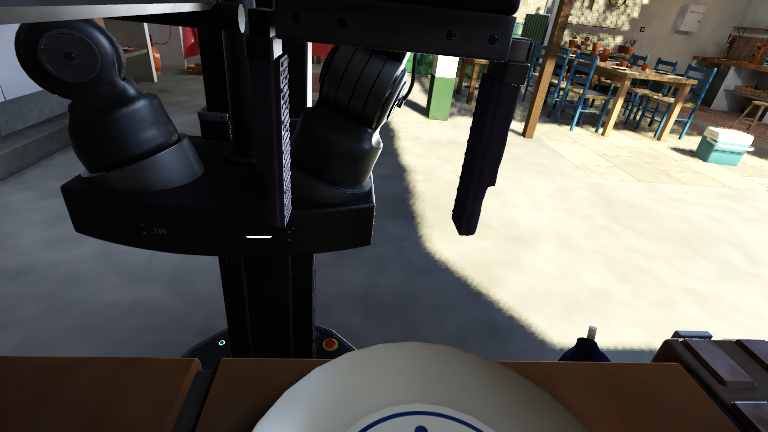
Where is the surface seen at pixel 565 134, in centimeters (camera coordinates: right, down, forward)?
(224.2, -100.7, 468.4)

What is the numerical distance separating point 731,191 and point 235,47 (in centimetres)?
449.1

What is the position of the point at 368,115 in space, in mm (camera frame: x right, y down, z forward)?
(-22, -143, 538)

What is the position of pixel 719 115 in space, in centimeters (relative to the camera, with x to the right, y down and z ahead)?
(620.5, -185.9, 701.2)

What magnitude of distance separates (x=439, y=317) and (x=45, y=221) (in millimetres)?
2112

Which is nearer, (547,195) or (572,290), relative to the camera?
(572,290)

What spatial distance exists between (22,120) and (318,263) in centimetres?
249.7

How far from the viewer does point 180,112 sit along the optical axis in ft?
12.79

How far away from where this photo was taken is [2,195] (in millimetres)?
2192

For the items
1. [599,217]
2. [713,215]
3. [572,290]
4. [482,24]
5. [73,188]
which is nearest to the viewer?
[482,24]

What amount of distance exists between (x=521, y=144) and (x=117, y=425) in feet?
14.19

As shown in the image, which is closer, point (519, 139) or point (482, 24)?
point (482, 24)

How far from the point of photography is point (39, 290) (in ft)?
5.20

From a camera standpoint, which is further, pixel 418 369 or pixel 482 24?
pixel 418 369

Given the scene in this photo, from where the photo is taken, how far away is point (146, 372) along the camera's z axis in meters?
0.27

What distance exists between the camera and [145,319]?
1.51 metres

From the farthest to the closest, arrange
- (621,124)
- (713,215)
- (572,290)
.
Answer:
(621,124)
(713,215)
(572,290)

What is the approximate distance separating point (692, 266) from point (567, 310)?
3.570 ft

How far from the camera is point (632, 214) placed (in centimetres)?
283.3

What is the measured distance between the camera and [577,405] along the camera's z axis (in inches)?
10.87

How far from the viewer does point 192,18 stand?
0.12 metres

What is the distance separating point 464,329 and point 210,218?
134.2 cm

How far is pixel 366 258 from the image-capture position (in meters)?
2.01
